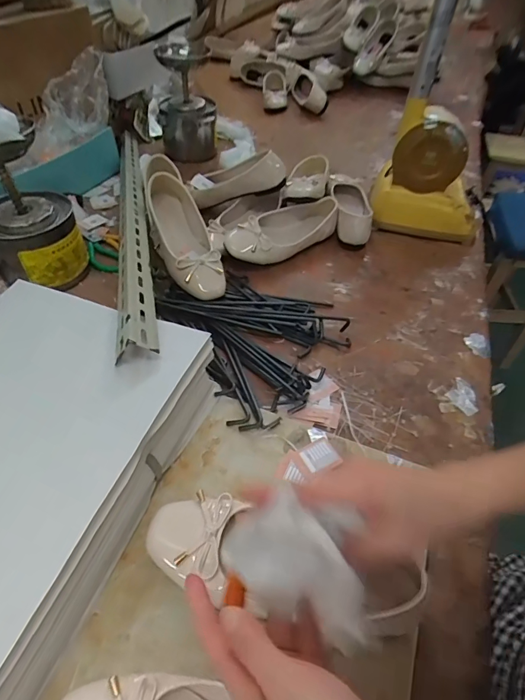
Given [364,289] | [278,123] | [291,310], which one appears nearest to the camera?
[291,310]

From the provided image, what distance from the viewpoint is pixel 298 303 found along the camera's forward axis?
665mm

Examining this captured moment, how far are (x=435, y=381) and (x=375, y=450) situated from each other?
154 millimetres

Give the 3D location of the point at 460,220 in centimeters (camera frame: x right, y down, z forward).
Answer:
(37.4, -24.5, 77.1)

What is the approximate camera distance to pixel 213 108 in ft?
3.077

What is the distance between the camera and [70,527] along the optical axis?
464 mm

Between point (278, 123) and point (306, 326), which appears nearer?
point (306, 326)

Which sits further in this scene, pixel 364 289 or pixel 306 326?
pixel 364 289

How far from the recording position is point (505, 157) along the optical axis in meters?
1.363

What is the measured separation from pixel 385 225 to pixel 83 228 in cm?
58.0

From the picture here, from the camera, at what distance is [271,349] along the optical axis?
593mm

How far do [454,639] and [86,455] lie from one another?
42.3 centimetres

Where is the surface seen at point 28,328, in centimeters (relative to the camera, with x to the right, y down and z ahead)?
(-27.4, -2.5, 48.0)

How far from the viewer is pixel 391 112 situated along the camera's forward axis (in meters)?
1.132

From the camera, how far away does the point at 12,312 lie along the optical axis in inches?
18.85

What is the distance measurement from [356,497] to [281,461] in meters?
0.184

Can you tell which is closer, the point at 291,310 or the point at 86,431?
the point at 86,431

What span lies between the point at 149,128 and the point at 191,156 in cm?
15.8

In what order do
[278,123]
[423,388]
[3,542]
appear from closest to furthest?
[3,542] < [423,388] < [278,123]

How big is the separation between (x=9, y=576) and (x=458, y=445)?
51.3 cm

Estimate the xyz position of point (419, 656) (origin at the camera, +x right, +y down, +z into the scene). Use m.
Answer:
(0.131, 0.254, 0.339)

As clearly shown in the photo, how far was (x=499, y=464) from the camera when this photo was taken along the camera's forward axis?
310mm

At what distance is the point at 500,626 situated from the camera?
391 mm
